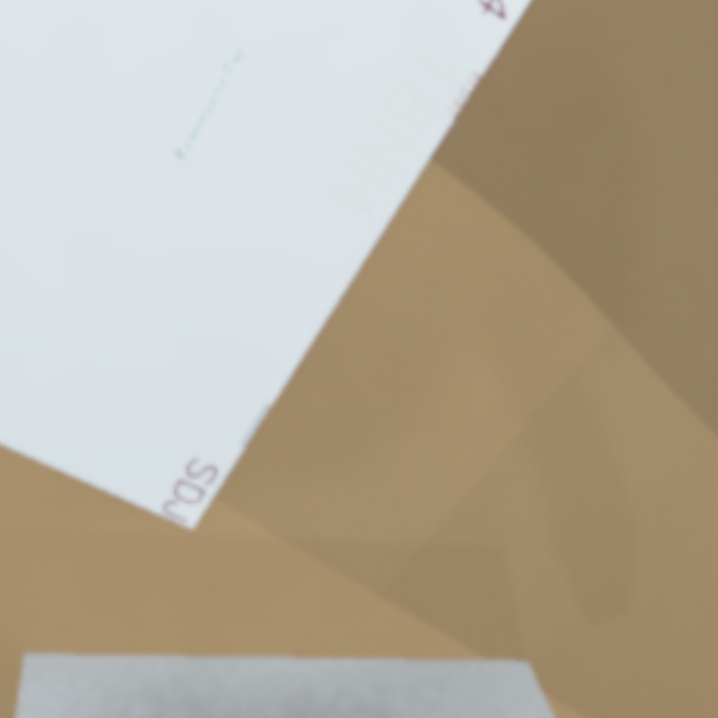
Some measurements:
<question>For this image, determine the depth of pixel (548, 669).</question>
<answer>13 cm from the camera.</answer>
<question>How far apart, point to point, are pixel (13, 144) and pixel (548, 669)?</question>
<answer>My estimate is 8 cm.</answer>
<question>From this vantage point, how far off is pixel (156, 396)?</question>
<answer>Roughly 11 cm from the viewpoint.</answer>
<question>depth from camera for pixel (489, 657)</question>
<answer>That's 13 cm.</answer>
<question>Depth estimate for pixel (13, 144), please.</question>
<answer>It's roughly 10 cm from the lens.</answer>
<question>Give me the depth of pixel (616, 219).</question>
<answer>It's roughly 11 cm from the lens.</answer>
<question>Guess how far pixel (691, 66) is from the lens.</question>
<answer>That's 10 cm.</answer>
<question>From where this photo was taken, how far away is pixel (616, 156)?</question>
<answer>Somewhere near 11 cm.</answer>
